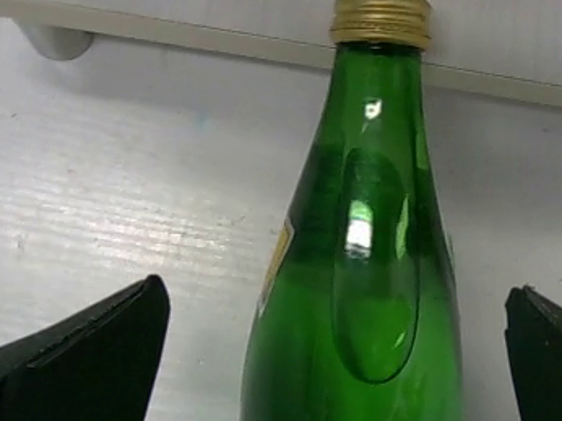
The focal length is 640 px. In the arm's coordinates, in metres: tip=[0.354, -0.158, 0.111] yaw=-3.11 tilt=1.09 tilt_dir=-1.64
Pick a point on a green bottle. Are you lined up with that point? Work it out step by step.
Green bottle: at (350, 368)
Where the gripper would land if lowered vertically: (323, 304)
Error right in the picture ≈ 0.007 m
Error up in the picture ≈ -0.016 m
Picture right, in the arm's axes = (cos(yaw), sin(yaw)) = (cos(-3.11), sin(-3.11)) = (-1.000, -0.032)
Picture up, in the arm's axes = (-sin(yaw), cos(yaw)) = (0.032, -1.000)
Move = error right × picture right + error up × picture up = 0.007 × (-1.000, -0.032) + (-0.016) × (0.032, -1.000) = (-0.008, 0.016) m
Goal = tip + move = (0.354, -0.158) + (-0.008, 0.016) = (0.346, -0.142) m
Length of the move = √((-0.008)² + 0.016²) = 0.018 m
Lined up (within 0.02 m)? 0.018 < 0.02, so yes
